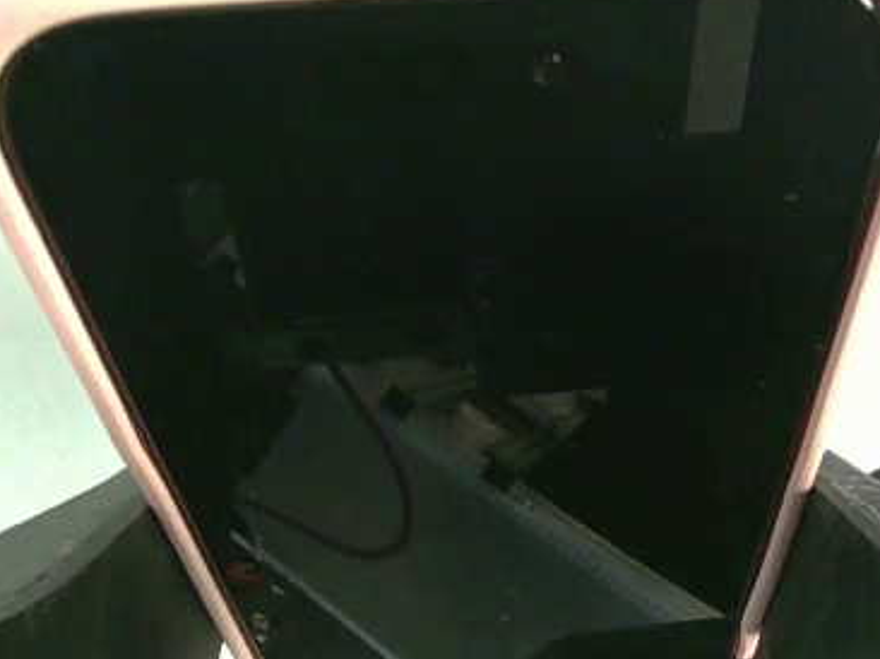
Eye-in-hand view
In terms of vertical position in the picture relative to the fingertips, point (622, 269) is further up.
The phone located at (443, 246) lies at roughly 8.8 cm from the camera.
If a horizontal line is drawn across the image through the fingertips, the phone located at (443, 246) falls above it.
